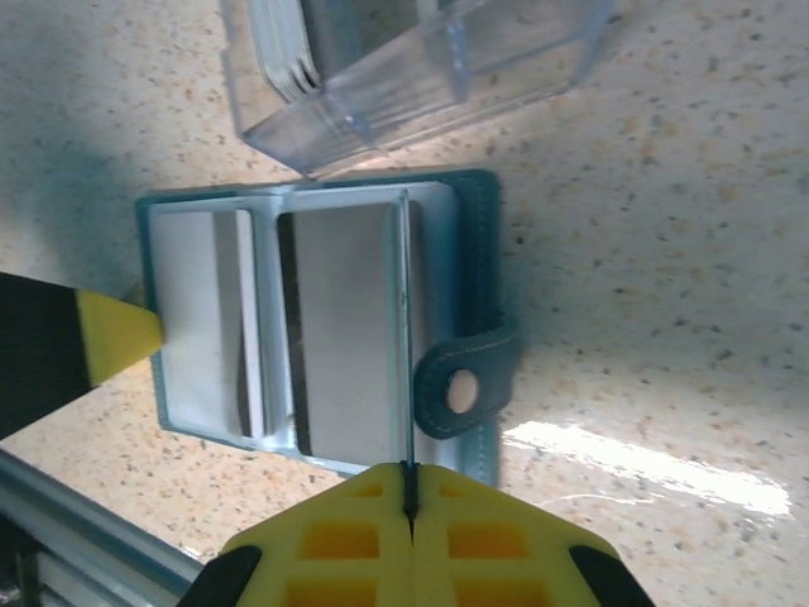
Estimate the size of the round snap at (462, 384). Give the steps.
Physical size ≈ 1.1 cm
Edges: (462, 369), (462, 412)
Apparent size = 412 − 369 = 43 px
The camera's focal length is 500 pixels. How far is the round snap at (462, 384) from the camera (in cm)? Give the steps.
Distance from the camera = focal length × physical size / apparent size = 500 × 1.1 / 43 = 12.8 cm
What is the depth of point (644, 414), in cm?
13.2
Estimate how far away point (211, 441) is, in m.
0.219
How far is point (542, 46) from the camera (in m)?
0.130
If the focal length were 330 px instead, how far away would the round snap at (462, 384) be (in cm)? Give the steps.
Distance from the camera = focal length × physical size / apparent size = 330 × 1.1 / 43 = 8.4 cm
